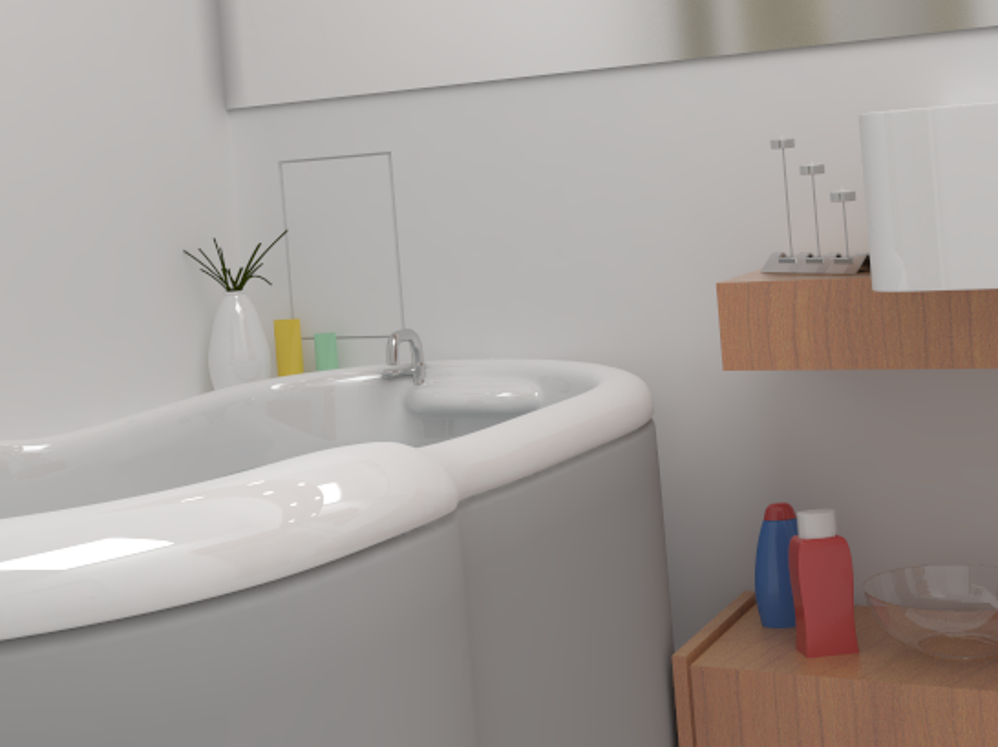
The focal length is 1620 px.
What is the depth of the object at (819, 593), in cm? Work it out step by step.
Edges: (816, 511), (830, 655)
Actual size ≈ 20.6 cm
Size in the image = √((830 - 816)² + (655 - 511)²) = 145 px
Distance = focal length × actual size / size in the image = 1620 × 20.6 / 145 = 230.2 cm
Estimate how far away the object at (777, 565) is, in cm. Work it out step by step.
Edges: (777, 502), (774, 628)
Actual size ≈ 18.9 cm
Size in the image = √((777 - 774)² + (628 - 502)²) = 126 px
Distance = focal length × actual size / size in the image = 1620 × 18.9 / 126 = 243.0 cm
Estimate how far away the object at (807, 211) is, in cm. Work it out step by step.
Edges: (791, 139), (791, 274)
Actual size ≈ 19.4 cm
Size in the image = 274 - 139 = 135 px
Distance = focal length × actual size / size in the image = 1620 × 19.4 / 135 = 232.8 cm
